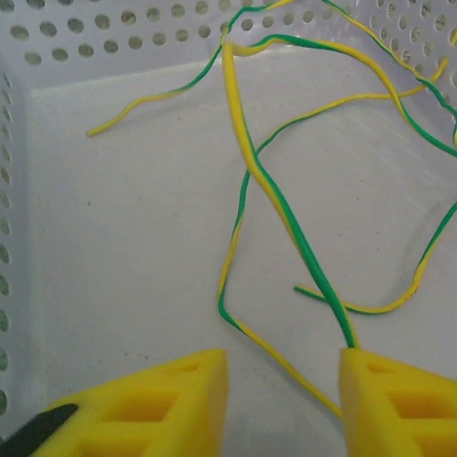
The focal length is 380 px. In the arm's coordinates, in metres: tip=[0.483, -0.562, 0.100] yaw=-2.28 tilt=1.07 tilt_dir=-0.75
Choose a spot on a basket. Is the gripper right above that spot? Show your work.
Basket: pixel (98, 240)
Going straight down, the gripper lands at: (272, 413)
Error right in the image ≈ -0.084 m
Error up in the image ≈ 0.074 m
Image right, in the arm's axes = (cos(yaw), sin(yaw)) = (cos(-2.28), sin(-2.28)) = (-0.651, -0.759)
Image up, in the arm's axes = (-sin(yaw), cos(yaw)) = (0.759, -0.651)
Move = error right × image right + error up × image up = -0.084 × (-0.651, -0.759) + 0.074 × (0.759, -0.651) = (0.111, 0.016) m
Goal = tip + move = (0.483, -0.562) + (0.111, 0.016) = (0.594, -0.546) m
Length of the move = √(0.111² + 0.016²) = 0.112 m
Lined up (within 0.02 m)? 0.112 ≥ 0.02, so no
